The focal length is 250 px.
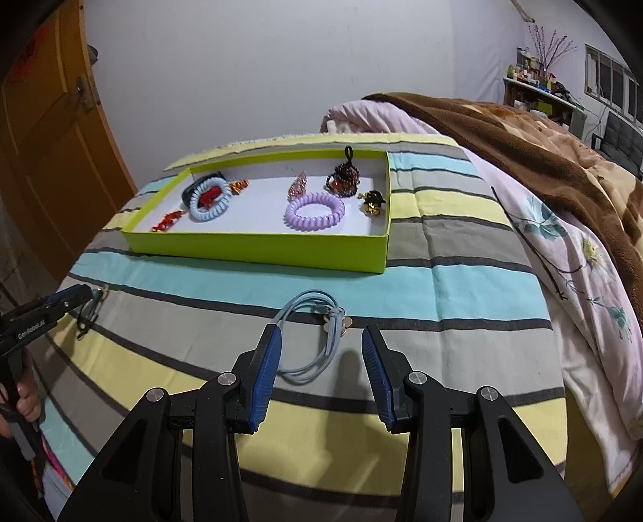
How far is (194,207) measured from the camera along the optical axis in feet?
0.80

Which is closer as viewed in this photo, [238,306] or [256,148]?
[238,306]

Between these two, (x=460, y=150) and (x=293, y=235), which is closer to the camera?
(x=293, y=235)

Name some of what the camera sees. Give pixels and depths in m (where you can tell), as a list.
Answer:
- brown blanket (523,137)
- dark beaded ornament (344,179): 0.238 m

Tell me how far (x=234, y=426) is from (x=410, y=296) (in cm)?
12.7

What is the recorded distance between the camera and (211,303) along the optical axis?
0.17 metres

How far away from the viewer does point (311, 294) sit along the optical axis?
0.16m

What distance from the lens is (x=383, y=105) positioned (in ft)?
1.69

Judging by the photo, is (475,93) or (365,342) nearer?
(365,342)

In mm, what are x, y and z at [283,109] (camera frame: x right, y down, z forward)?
(-185, -836, 1081)

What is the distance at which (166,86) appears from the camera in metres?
0.78

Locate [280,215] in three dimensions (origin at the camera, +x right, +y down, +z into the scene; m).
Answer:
(-0.037, -0.052, 0.229)

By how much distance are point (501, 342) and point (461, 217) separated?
0.12 m

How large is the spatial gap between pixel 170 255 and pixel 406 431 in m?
0.24

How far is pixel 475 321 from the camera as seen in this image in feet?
0.43

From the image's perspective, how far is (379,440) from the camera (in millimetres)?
98

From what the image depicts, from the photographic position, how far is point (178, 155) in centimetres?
106.6

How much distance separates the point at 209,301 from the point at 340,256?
0.10 meters
